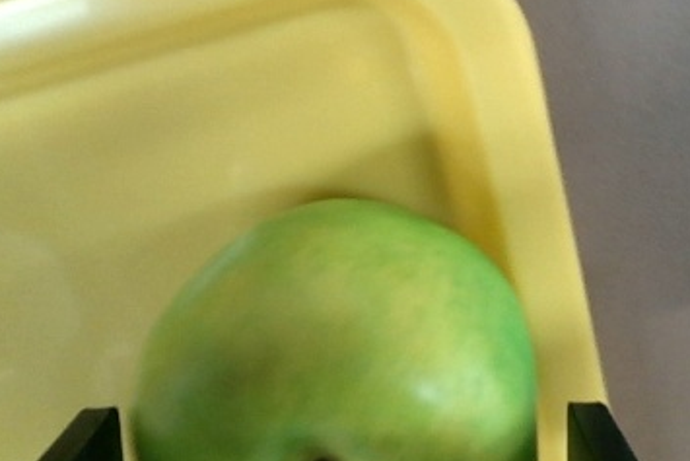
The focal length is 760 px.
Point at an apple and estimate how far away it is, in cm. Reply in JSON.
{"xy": [337, 405], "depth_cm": 12.8}
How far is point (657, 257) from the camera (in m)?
0.192
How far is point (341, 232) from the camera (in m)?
0.144
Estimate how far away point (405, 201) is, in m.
0.175
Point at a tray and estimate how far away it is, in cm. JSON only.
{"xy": [4, 172], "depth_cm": 17.6}
